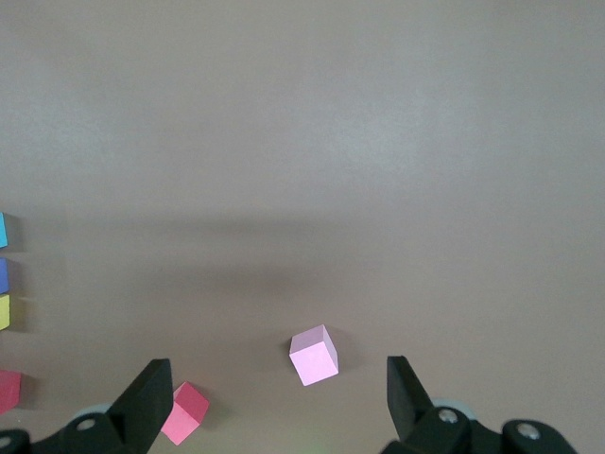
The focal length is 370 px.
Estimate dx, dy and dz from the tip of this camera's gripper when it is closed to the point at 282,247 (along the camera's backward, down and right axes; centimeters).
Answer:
(-44.7, -2.8, -2.7)

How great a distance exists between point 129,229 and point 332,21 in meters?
0.47

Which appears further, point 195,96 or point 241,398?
point 241,398

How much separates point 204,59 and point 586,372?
0.82m

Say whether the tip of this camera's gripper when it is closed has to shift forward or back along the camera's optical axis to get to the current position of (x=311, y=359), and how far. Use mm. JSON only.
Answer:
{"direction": "forward", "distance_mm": 410}

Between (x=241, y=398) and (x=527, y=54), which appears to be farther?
(x=241, y=398)

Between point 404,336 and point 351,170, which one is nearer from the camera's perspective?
point 351,170

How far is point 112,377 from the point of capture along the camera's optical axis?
665 millimetres

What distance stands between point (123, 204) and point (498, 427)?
76.1 cm

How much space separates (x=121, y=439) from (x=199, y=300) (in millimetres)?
540

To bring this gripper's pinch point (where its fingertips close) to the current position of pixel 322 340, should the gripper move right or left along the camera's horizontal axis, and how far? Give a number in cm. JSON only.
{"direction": "right", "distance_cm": 3.9}

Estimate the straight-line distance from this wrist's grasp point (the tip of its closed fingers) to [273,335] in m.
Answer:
0.49

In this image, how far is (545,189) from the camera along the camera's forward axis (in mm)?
577

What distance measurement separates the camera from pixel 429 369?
2.077 feet

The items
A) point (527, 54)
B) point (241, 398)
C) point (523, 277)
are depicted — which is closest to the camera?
point (527, 54)

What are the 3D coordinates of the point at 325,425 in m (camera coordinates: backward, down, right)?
(-0.660, 0.357, 0.038)

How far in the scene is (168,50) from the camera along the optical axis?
1.868 ft

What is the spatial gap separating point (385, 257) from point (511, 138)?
271mm

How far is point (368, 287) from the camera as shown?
0.61 meters

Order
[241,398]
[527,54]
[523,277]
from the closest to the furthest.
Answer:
[527,54]
[523,277]
[241,398]

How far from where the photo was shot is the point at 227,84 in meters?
0.57

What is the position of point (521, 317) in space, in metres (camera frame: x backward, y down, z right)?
(-0.611, 0.150, 0.365)

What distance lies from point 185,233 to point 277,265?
0.536 ft

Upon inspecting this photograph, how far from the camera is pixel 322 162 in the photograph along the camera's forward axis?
0.59m

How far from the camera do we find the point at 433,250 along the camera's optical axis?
60.0 cm

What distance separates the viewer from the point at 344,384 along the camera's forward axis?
2.116 feet

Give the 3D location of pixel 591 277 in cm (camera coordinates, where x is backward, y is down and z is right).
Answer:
(-59.5, 8.1, 47.1)
